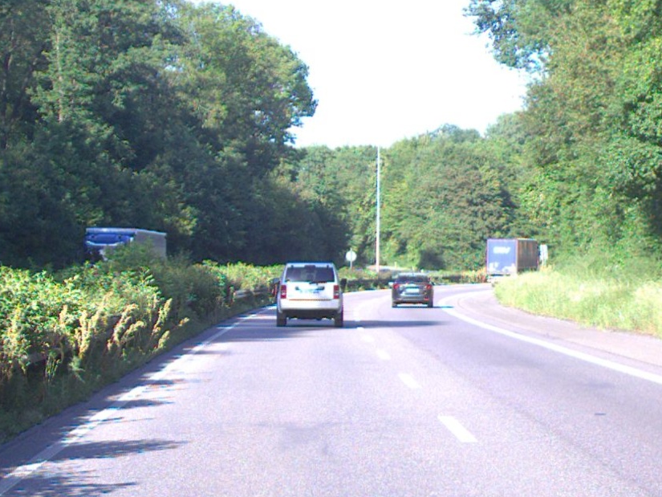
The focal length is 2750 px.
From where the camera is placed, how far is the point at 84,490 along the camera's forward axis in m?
18.9

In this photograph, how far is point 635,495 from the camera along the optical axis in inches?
729

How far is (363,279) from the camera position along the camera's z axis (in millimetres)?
74398

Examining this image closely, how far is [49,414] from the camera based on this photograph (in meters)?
27.2

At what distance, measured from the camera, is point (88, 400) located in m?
30.6

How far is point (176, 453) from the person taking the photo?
22.6 m

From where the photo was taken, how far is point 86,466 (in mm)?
20647
